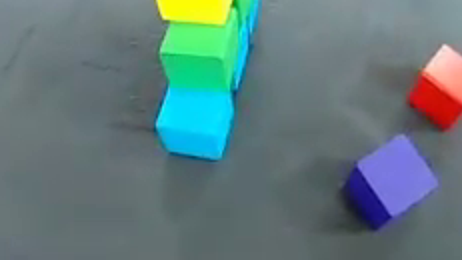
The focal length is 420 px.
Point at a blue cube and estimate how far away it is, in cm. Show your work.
Pixel: (197, 117)
Opposite edges: (189, 154), (199, 89)
Size in the image = √((199 - 189)² + (154 - 89)²) = 66 px
Actual size ≈ 3.4 cm
Distance = focal length · actual size / size in the image = 420 · 3.4 / 66 = 21.6 cm
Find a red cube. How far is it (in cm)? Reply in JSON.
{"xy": [445, 91], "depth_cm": 20.2}
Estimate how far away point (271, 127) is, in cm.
22.9
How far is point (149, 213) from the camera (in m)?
0.215
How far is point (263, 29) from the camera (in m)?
0.252
